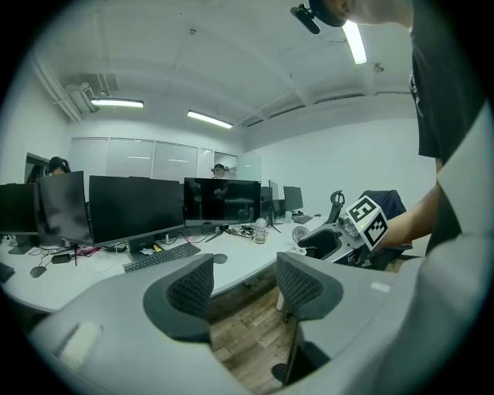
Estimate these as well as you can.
**From where this photo was taken, how far away is the mouse located at 218,258, in inches?**
22.7 in

**the black monitor located at 213,202, width
In inches, please.**
13.9 in

**Distance, the black monitor located at 213,202 to the mouse located at 218,258, in inches?**
16.5 in

**What's the real length of the black monitor located at 213,202, longest dimension, in inches?**
23.8 in

